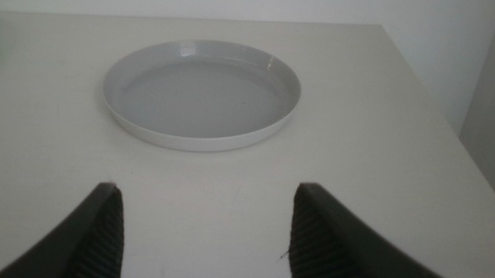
Q: How far ahead of the fingertips, in the direction they point, is the grey-blue bowl seen at (202, 94) in cm?
A: ~33.9 cm
